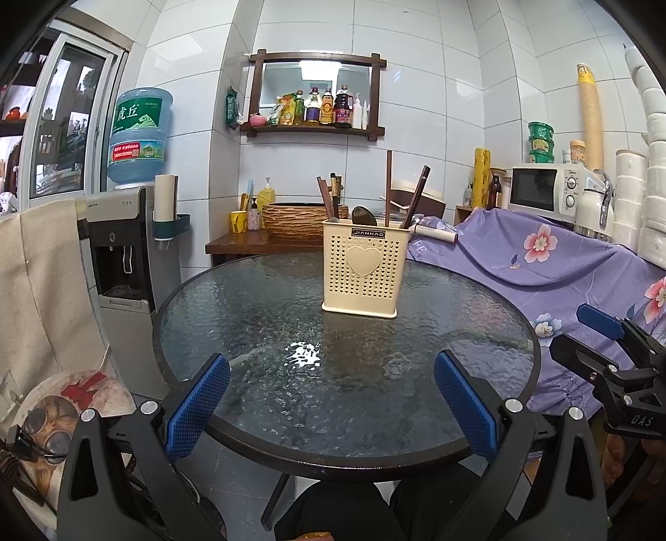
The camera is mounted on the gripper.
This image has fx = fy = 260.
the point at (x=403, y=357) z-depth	12.9 in
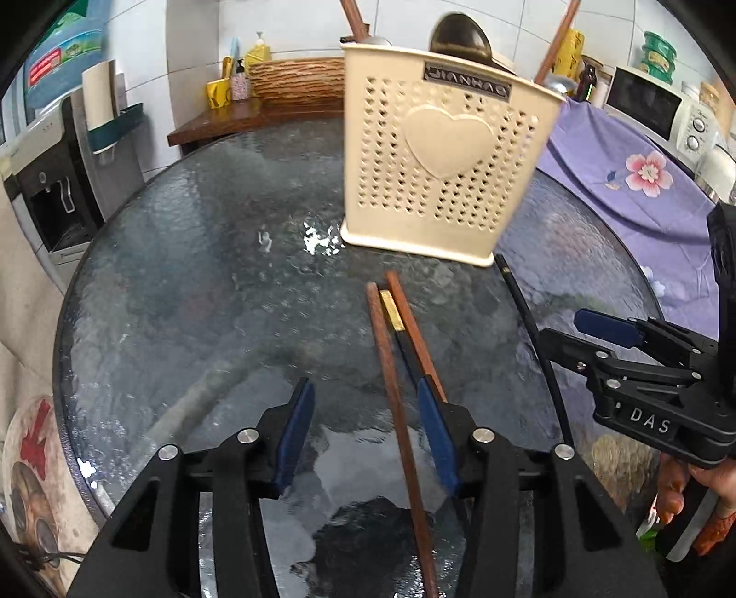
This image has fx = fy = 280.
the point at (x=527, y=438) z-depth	5.4 in
